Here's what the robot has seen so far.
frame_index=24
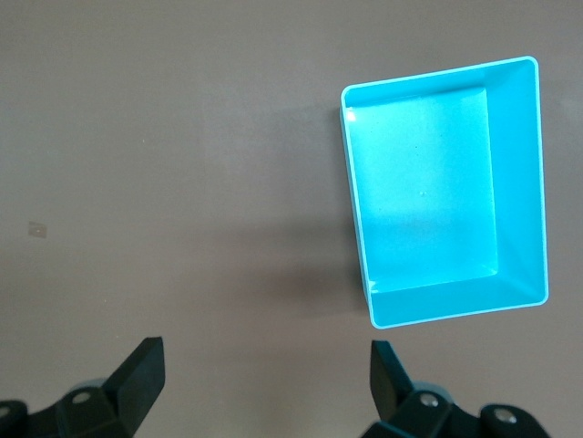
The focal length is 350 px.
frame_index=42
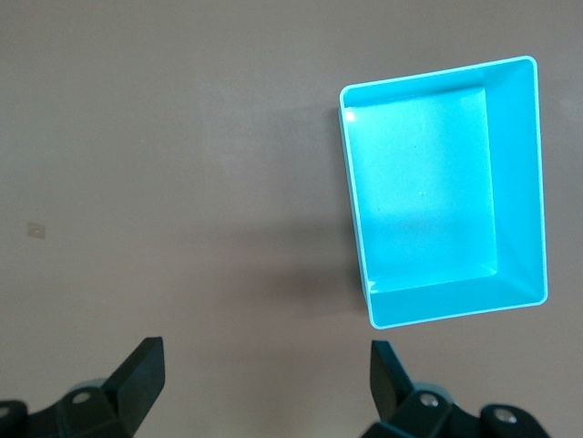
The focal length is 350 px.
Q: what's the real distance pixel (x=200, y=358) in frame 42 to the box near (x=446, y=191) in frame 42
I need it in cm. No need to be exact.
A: 48
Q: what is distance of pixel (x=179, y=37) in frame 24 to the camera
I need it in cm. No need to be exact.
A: 52
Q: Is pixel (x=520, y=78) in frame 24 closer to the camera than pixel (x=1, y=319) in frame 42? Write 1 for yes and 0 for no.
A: 1
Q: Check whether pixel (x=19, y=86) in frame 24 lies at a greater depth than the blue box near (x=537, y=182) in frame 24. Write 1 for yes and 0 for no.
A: 1
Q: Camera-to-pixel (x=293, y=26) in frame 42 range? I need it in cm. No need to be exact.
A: 51
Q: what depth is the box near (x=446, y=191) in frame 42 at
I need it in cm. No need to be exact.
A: 55
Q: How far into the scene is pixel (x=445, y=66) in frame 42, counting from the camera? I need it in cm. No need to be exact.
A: 52
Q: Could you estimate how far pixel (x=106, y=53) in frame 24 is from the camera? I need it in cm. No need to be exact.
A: 52
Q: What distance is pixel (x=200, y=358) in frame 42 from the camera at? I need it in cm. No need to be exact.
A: 59
